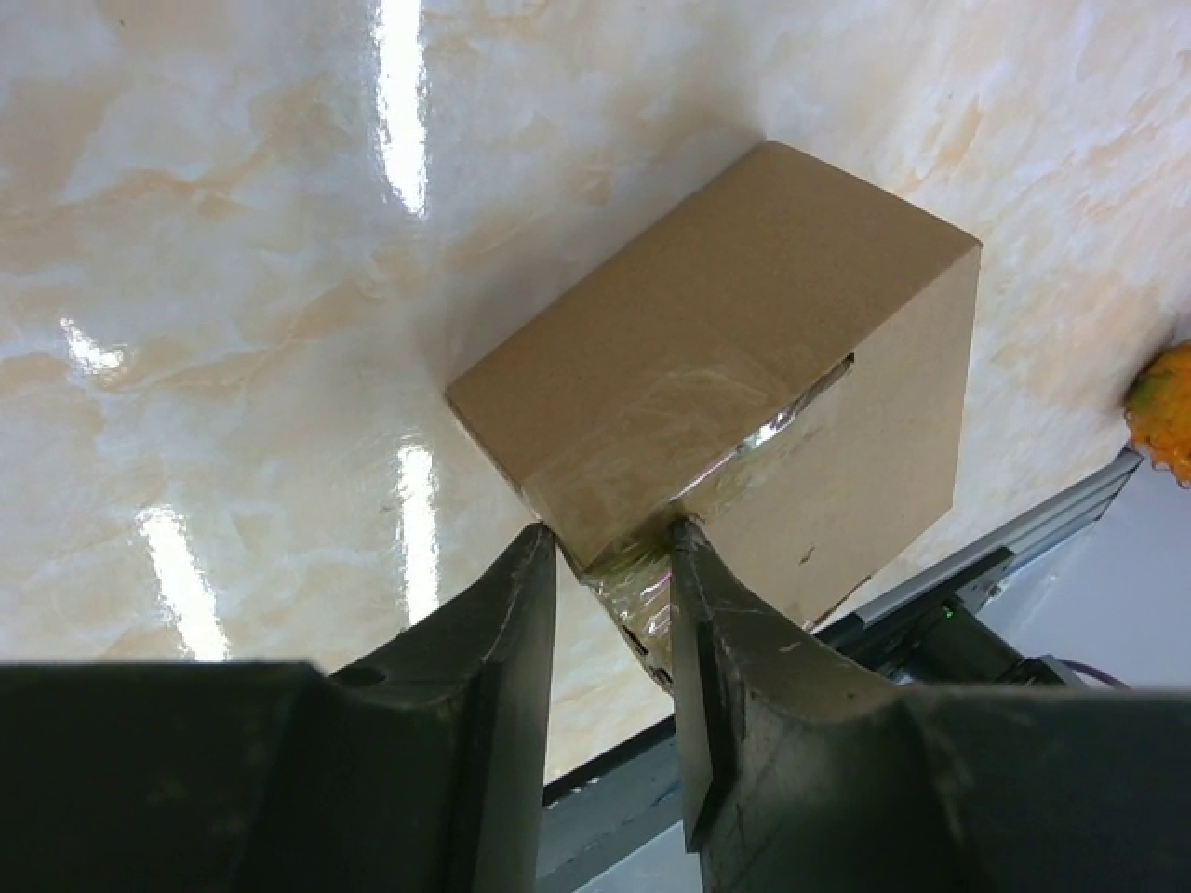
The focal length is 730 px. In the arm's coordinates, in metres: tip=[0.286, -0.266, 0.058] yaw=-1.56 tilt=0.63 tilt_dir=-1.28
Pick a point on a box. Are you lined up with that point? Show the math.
Box: at (754, 373)
Going straight down, the gripper lands at: (609, 541)
Error right in the picture ≈ 0.033 m
Error up in the picture ≈ 0.031 m
Picture right, in the arm's axes = (cos(yaw), sin(yaw)) = (cos(-1.56), sin(-1.56)) = (0.011, -1.000)
Picture up, in the arm's axes = (-sin(yaw), cos(yaw)) = (1.000, 0.011)
Move = error right × picture right + error up × picture up = 0.033 × (0.011, -1.000) + 0.031 × (1.000, 0.011) = (0.031, -0.033) m
New position = tip + move = (0.286, -0.266) + (0.031, -0.033) = (0.317, -0.299) m
Length of the move = √(0.031² + (-0.033)²) = 0.045 m
Lined up (within 0.02 m)? 0.045 ≥ 0.02, so no
